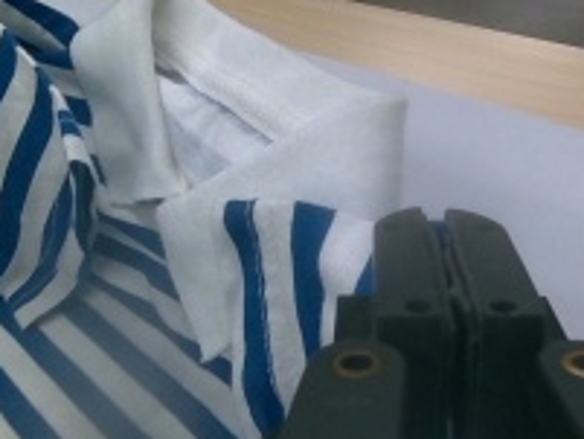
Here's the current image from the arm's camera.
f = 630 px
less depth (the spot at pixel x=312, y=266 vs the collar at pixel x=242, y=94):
The spot at pixel x=312, y=266
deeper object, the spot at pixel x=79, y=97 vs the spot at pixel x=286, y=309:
The spot at pixel x=79, y=97
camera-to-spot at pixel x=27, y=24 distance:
224 millimetres
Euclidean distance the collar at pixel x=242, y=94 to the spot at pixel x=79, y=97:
65 millimetres
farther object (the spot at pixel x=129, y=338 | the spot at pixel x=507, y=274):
The spot at pixel x=129, y=338
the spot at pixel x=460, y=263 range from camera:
89 millimetres
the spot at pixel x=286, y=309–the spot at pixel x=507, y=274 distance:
70 millimetres
